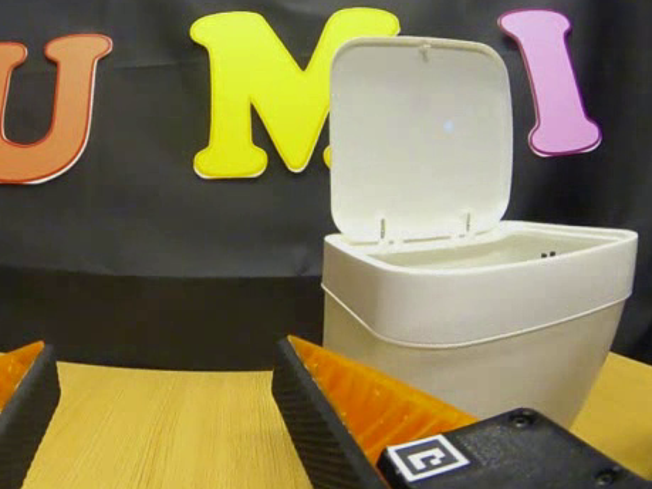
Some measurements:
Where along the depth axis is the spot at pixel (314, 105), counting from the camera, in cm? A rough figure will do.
I'd say 63 cm.
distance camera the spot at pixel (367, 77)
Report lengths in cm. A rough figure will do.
The depth is 35 cm.
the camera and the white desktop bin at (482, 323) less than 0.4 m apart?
yes
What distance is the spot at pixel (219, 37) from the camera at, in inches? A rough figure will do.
Estimated at 24 in.
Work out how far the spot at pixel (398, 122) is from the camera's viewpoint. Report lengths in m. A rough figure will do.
About 0.37 m.
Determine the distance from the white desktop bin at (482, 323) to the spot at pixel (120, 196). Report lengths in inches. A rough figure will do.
Just about 21 in.
